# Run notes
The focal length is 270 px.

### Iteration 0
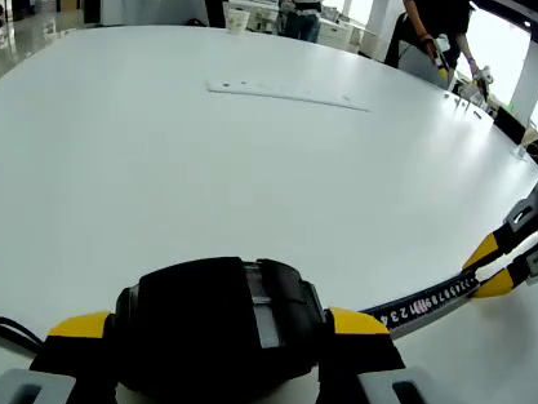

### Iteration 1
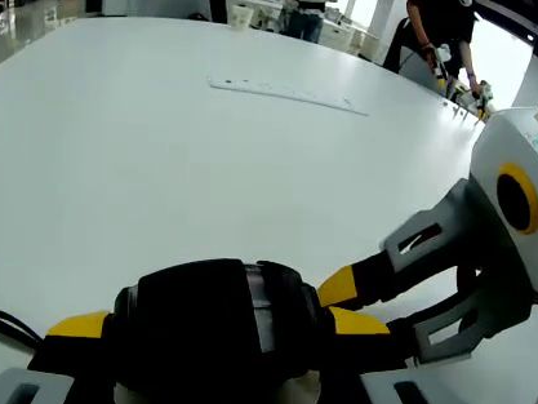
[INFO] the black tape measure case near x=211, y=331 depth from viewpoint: 0.071 m
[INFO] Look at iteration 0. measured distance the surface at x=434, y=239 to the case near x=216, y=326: 0.272 m
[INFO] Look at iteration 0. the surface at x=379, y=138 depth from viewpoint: 0.402 m
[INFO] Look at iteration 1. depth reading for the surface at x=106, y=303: 0.136 m
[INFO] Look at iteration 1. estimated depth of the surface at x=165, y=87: 0.345 m
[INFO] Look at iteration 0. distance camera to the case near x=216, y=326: 0.071 m
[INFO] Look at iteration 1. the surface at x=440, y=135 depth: 0.592 m
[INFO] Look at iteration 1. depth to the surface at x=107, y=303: 0.136 m
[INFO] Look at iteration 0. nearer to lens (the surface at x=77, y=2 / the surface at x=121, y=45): the surface at x=121, y=45
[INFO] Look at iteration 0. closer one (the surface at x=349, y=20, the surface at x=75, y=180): the surface at x=75, y=180
